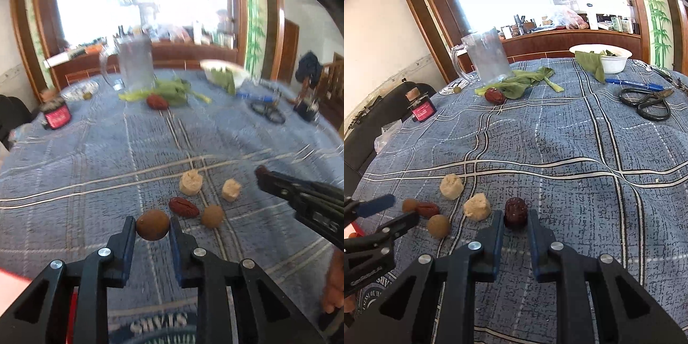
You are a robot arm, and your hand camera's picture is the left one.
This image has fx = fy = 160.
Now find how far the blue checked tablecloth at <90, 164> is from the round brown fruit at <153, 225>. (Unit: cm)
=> 15.0
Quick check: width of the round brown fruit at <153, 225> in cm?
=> 2.4
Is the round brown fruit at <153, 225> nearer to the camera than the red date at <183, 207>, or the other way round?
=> round brown fruit
